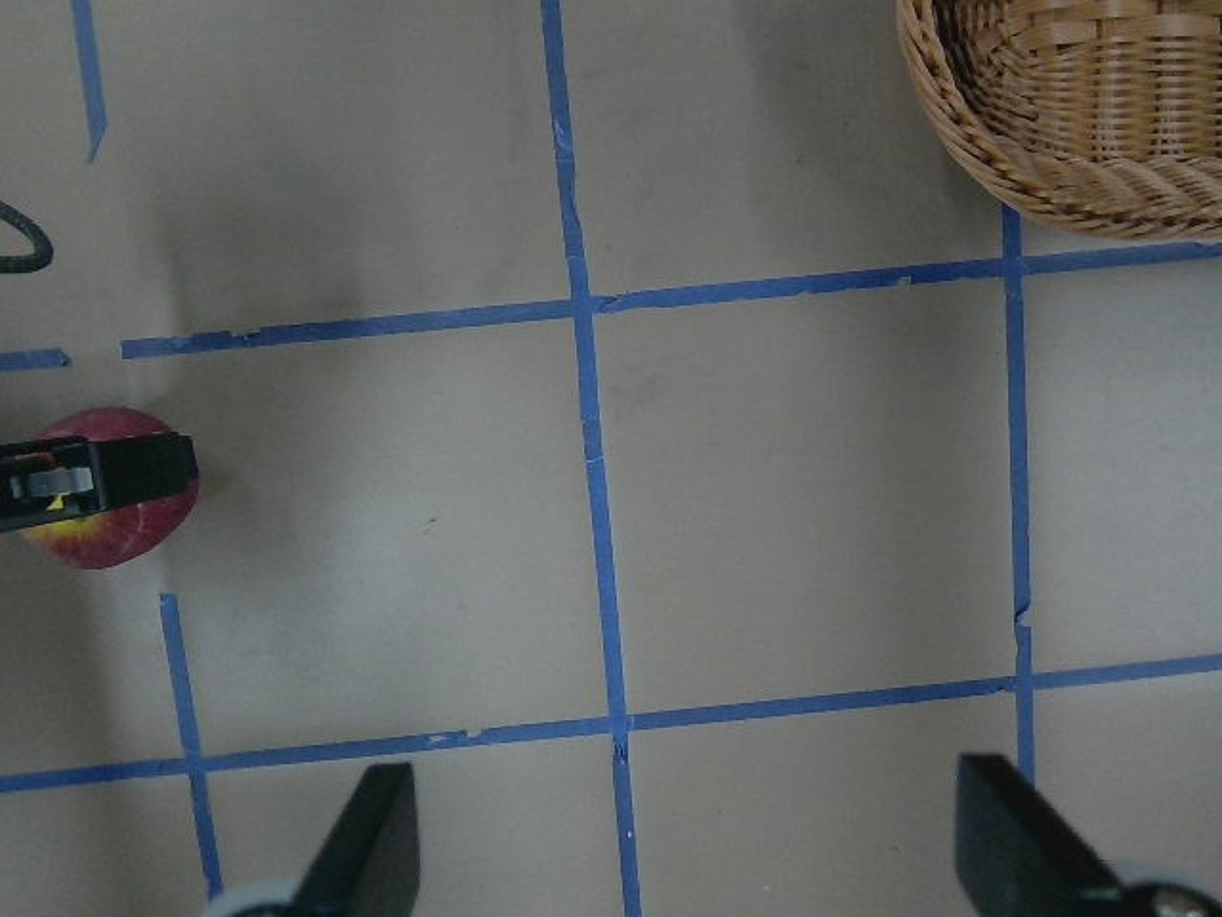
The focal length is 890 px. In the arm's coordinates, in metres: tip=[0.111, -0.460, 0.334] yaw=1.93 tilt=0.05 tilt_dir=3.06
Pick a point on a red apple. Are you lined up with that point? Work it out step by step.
Red apple: at (104, 539)
Spot straight below the gripper: (625, 524)
Error right in the picture ≈ -0.251 m
Error up in the picture ≈ 0.009 m
Picture right, in the arm's axes = (cos(yaw), sin(yaw)) = (cos(1.93), sin(1.93)) = (-0.352, 0.936)
Picture up, in the arm's axes = (-sin(yaw), cos(yaw)) = (-0.936, -0.352)
Move = error right * picture right + error up * picture up = -0.251 * (-0.352, 0.936) + 0.009 * (-0.936, -0.352) = (0.080, -0.238) m
Target = tip + move = (0.111, -0.460) + (0.080, -0.238) = (0.191, -0.698) m
Length of the move = sqrt(0.080^2 + (-0.238)^2) = 0.251 m
Lined up (within 0.02 m)? 0.251 >= 0.02, so no
